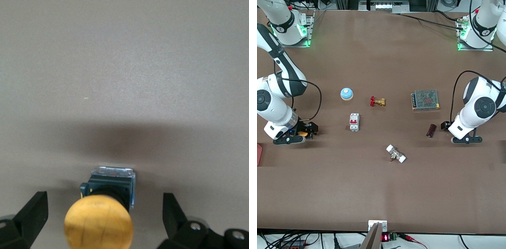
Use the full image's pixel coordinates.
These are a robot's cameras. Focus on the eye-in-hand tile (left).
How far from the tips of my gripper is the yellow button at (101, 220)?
0.059 meters
